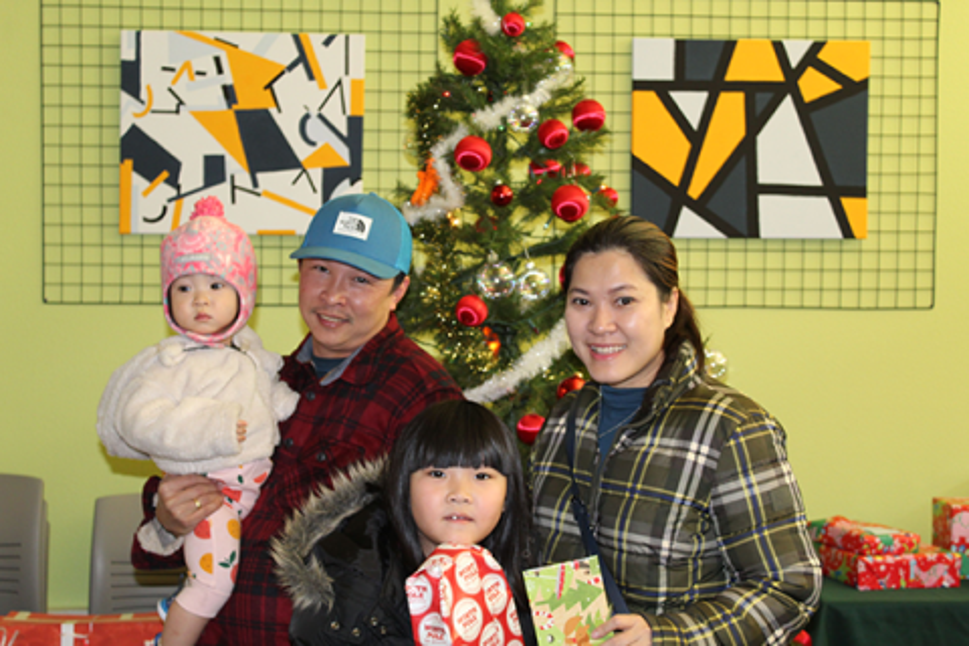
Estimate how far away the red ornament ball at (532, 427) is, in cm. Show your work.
Opposite edges: (536, 413), (521, 441)
Physical size ~ 10.1 cm
Size in the image = sqrt((536 - 521)**2 + (441 - 413)**2) = 32 px
Focal length ~ 760 px
Depth = focal length * physical size / size in the image = 760 * 10.1 / 32 = 239.9 cm
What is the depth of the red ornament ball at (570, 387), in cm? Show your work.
Opposite edges: (556, 392), (584, 379)
Physical size ~ 10.4 cm
Size in the image = sqrt((584 - 556)**2 + (392 - 379)**2) = 31 px
Depth = focal length * physical size / size in the image = 760 * 10.4 / 31 = 255.0 cm
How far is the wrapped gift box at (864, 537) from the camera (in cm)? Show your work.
Opposite edges: (809, 526), (918, 549)
Physical size ~ 40.5 cm
Size in the image = sqrt((918 - 809)**2 + (549 - 526)**2) = 111 px
Depth = focal length * physical size / size in the image = 760 * 40.5 / 111 = 277.3 cm
